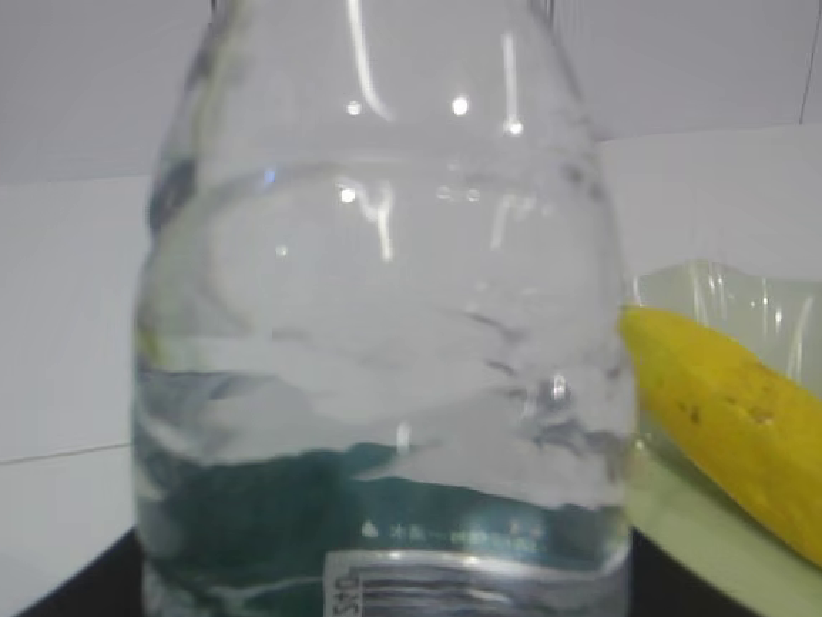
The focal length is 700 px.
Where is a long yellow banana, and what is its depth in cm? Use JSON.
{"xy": [747, 423], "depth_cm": 21.5}
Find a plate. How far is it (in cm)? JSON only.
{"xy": [772, 314], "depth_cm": 29.8}
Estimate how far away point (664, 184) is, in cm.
53.0
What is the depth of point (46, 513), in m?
0.206
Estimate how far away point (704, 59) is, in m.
0.849
